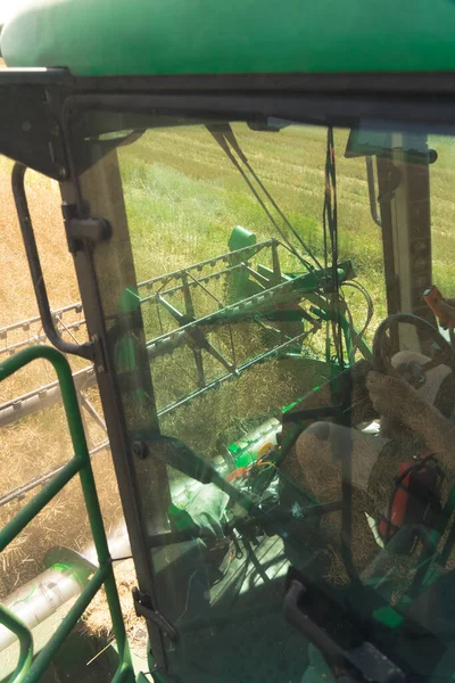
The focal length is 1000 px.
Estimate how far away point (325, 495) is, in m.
2.073
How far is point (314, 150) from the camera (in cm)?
180.7
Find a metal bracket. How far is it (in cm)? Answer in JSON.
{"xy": [36, 270], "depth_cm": 231.7}
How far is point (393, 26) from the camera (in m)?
1.549
